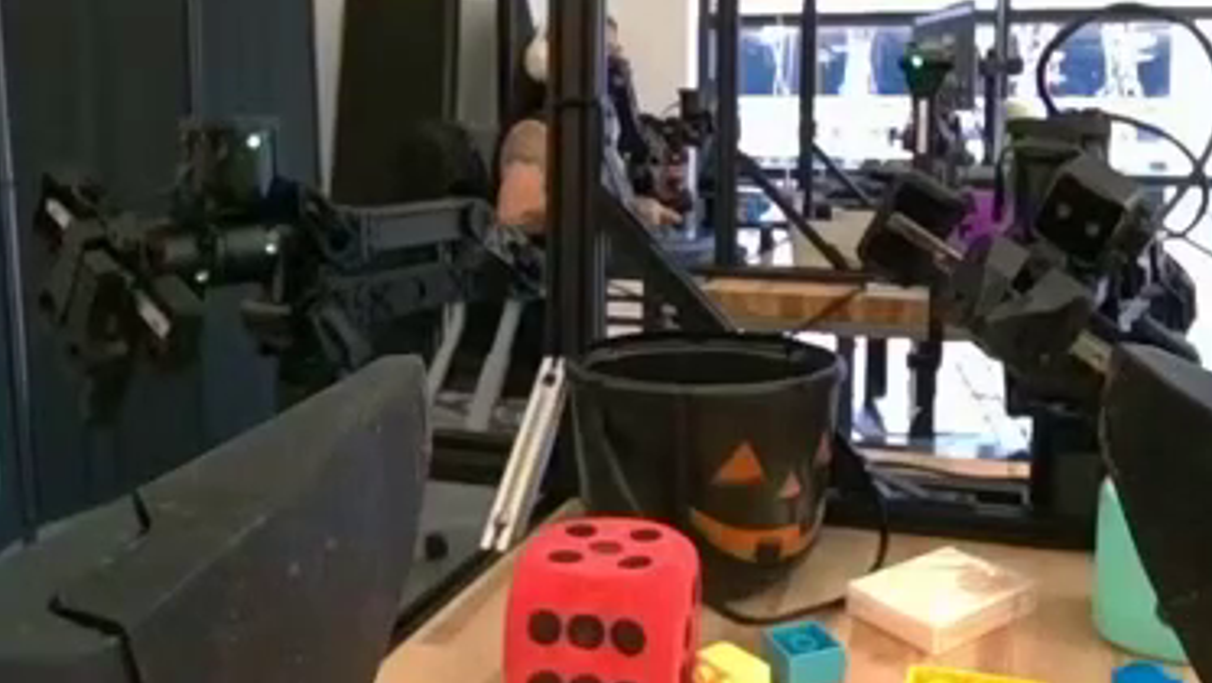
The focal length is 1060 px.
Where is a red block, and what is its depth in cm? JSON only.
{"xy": [599, 658], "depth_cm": 47.2}
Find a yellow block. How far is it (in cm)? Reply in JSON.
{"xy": [735, 678], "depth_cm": 48.9}
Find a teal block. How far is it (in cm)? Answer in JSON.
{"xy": [807, 658], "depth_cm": 52.2}
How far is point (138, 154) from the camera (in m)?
3.029
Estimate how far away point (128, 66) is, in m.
2.988
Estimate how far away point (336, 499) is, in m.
0.083
